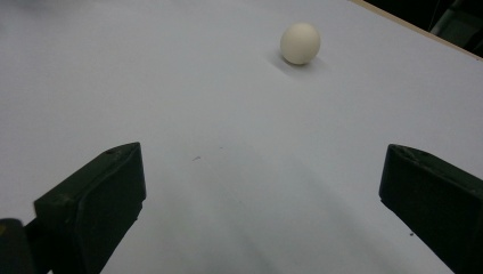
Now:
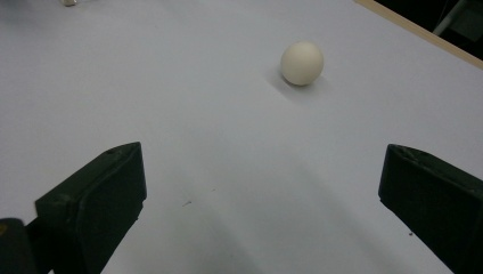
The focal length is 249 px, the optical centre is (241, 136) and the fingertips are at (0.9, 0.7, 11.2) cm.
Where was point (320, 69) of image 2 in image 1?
[318, 48]
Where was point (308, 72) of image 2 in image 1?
[306, 52]
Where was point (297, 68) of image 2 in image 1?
[296, 48]
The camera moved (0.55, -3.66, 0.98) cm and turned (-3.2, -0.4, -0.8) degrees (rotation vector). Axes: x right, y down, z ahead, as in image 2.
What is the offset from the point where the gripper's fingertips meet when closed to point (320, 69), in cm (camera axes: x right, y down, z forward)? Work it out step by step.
Same point in image 1: (318, 48)
Lens distortion: small
With the camera's turn undone = (318, 48) rotated by (3.2, 0.4, 0.8) degrees = (323, 33)
Parallax in y = 33 - 69 = -36 px
Pixels from centre = 33 - 136 = -103 px
Depth = (focal length × move down - pixels from centre × move ahead) / parallax = (249 × (-3.66) - (-103) × 0.98) / (-36) = (-911.34 - (-100.94)) / (-36) = -810.4 / (-36) = 22.5 cm
Right of the camera = (x - centre x) × depth / focal length = (320 - 241) × 22.5 / 249 = 7.1 cm
Down from the camera = (y - centre y) × depth / focal length = (69 - 136) × 22.5 / 249 = -6.1 cm
Offset = (right, down, depth) - fingertips = (7.1, -6.1, 22.5) - (0.9, 0.7, 11.2) = (6.2, -6.8, 11.3) cm
Would closing now pinch that exact spot? no
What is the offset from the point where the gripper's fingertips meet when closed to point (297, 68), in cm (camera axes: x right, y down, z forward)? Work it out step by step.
Same point in image 1: (296, 48)
Lens distortion: small
With the camera's turn undone = (296, 48) rotated by (3.2, 0.4, 0.8) degrees = (300, 33)
Parallax in y = 33 - 68 = -35 px
Pixels from centre = 33 - 136 = -103 px
Depth = (focal length × move down - pixels from centre × move ahead) / parallax = (249 × (-3.66) - (-103) × 0.98) / (-35) = (-911.34 - (-100.94)) / (-35) = -810.4 / (-35) = 23.2 cm
Right of the camera = (x - centre x) × depth / focal length = (297 - 241) × 23.2 / 249 = 5.2 cm
Down from the camera = (y - centre y) × depth / focal length = (68 - 136) × 23.2 / 249 = -6.3 cm
Offset = (right, down, depth) - fingertips = (5.2, -6.3, 23.2) - (0.9, 0.7, 11.2) = (4.3, -7.0, 12.0) cm
Would closing now pinch that exact spot? no
